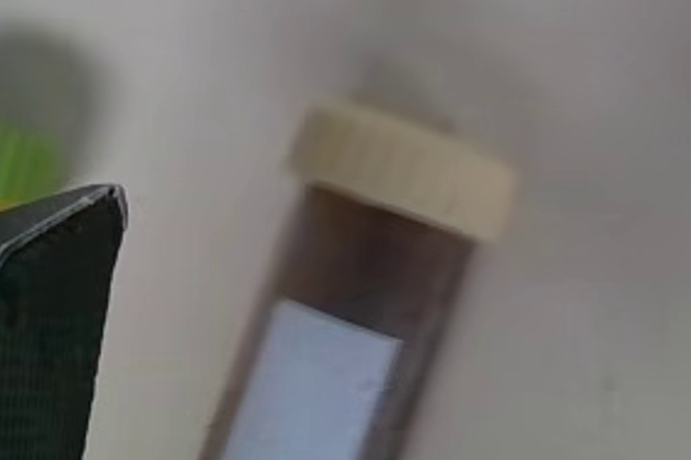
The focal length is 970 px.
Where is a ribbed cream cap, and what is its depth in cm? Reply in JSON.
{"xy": [352, 151], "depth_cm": 14.3}
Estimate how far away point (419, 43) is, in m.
0.166
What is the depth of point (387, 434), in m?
0.142
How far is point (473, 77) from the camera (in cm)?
16.3
